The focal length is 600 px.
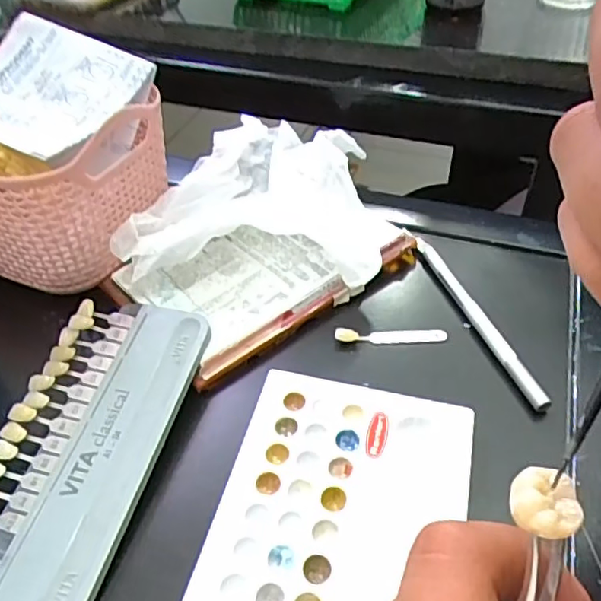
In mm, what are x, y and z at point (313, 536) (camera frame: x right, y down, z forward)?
(5, 88, 222)

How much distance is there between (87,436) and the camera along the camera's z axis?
0.250 m

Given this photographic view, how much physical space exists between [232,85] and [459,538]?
1.250ft

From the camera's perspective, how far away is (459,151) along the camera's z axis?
39.6 centimetres

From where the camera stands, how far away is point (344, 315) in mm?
316

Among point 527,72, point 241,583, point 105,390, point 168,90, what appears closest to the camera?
point 241,583

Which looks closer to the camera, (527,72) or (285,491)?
(285,491)

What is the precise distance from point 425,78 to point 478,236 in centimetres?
12.0

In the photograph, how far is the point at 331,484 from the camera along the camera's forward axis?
0.775ft

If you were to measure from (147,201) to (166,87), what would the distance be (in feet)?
0.490

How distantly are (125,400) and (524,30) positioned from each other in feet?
1.264

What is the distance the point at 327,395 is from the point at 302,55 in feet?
0.870

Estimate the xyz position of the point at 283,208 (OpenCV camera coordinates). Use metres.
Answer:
(-0.010, -0.054, 0.354)

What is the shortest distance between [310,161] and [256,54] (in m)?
0.129

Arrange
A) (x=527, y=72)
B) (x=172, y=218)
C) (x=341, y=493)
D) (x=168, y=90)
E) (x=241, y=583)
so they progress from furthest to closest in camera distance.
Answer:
1. (x=168, y=90)
2. (x=527, y=72)
3. (x=172, y=218)
4. (x=341, y=493)
5. (x=241, y=583)

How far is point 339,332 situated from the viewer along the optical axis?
30.0 cm

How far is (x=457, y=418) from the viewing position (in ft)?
0.842

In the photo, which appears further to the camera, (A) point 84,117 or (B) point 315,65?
(B) point 315,65

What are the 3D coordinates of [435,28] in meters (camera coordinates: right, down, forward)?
(0.098, -0.197, 0.432)

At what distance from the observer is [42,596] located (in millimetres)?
210

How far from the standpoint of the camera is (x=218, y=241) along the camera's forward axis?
0.336 metres

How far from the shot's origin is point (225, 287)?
313 millimetres

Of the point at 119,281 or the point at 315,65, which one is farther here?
the point at 315,65
